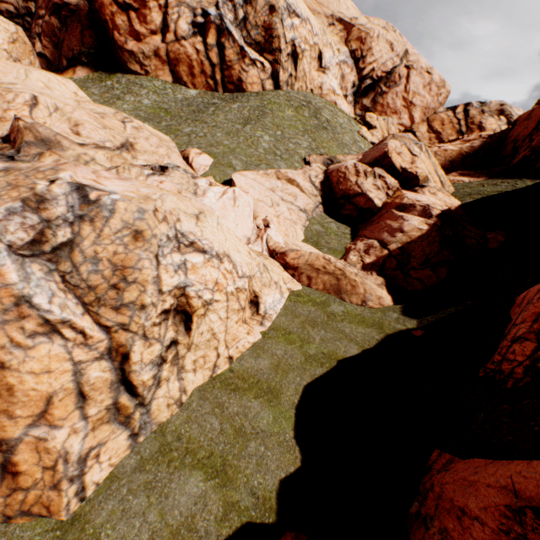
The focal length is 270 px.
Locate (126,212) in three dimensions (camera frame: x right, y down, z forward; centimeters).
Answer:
(-470, -190, 888)

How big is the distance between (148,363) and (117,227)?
450 centimetres

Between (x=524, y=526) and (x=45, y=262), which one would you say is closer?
(x=524, y=526)

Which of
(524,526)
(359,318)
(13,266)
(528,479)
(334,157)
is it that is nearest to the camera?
(524,526)

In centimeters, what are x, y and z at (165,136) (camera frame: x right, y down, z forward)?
(-1026, -1317, 2659)

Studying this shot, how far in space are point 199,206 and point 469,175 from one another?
36008mm

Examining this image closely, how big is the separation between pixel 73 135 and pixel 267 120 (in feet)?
74.3

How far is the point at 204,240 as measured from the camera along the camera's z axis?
34.0 feet

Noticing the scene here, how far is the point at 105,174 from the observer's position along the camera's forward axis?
10297 mm

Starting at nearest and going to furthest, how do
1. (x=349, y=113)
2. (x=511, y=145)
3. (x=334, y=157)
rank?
(x=334, y=157) → (x=511, y=145) → (x=349, y=113)

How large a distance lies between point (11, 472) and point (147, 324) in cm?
501

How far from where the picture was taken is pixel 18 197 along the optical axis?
790 cm

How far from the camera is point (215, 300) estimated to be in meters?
10.5

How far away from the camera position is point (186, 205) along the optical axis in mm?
11352

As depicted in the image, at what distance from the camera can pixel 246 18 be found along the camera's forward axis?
38.4m

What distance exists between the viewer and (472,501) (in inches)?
257

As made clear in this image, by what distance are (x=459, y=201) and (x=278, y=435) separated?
90.6ft

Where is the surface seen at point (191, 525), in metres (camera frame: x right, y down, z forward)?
(-2.21, 7.21, 7.63)

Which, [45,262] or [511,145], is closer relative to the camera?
[45,262]

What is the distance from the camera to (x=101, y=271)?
27.8 feet

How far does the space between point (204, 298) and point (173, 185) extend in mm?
7543

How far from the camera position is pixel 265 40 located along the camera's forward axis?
3962 centimetres

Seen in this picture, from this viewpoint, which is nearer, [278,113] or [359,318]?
[359,318]
